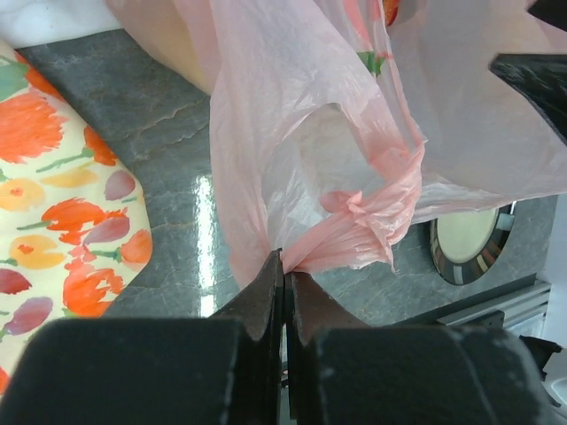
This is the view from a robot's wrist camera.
Looking at the spot at (360, 232) and the spot at (271, 315), the camera sits closer to the spot at (271, 315).
For the spot at (159, 176) versus the spot at (54, 209), the deeper object is the spot at (159, 176).
Looking through the camera, the spot at (524, 255) is about 0.68 meters away.
Along the camera's viewing axis, the spot at (206, 166) is 0.32 meters out.
A string stretched from the spot at (360, 232) to the spot at (54, 209) would measure 0.21 meters.
